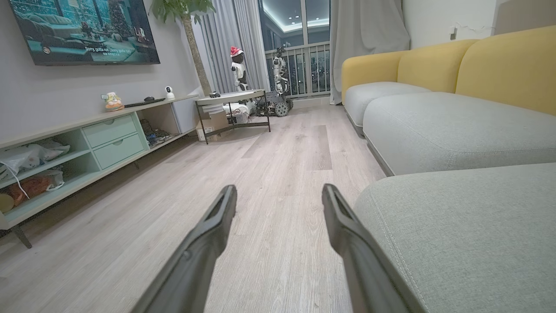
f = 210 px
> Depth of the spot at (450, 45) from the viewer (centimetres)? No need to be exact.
151 centimetres from the camera.
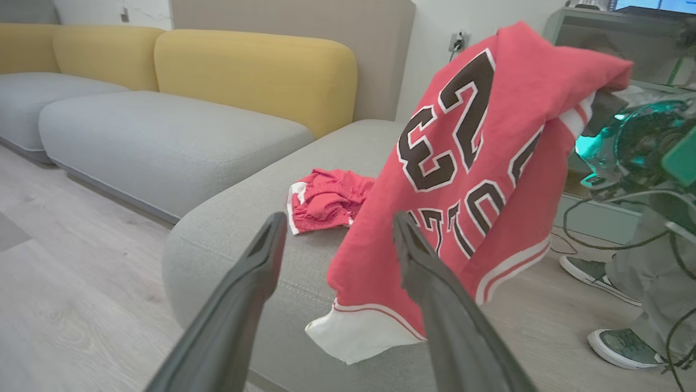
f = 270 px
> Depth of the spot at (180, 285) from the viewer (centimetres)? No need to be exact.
48 centimetres from the camera.
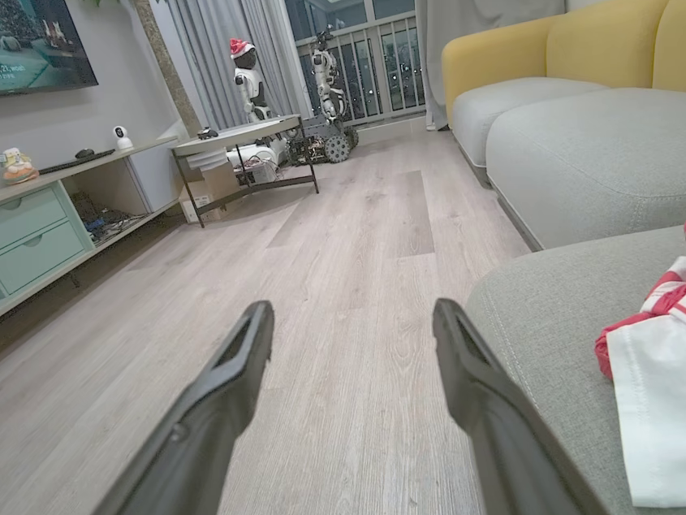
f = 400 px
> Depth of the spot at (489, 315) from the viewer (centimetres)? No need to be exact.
44 centimetres from the camera.
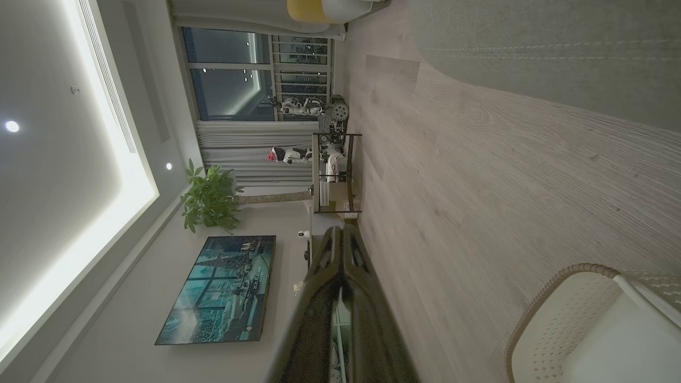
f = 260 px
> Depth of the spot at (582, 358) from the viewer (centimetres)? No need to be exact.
41 centimetres from the camera.
